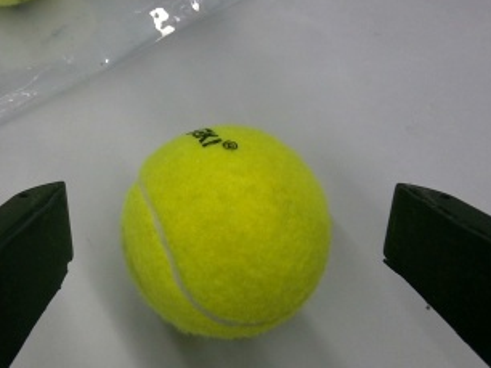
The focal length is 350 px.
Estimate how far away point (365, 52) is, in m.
0.191
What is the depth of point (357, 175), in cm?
16.0
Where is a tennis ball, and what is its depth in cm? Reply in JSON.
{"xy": [225, 235], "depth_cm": 8.4}
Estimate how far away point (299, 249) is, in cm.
8.7
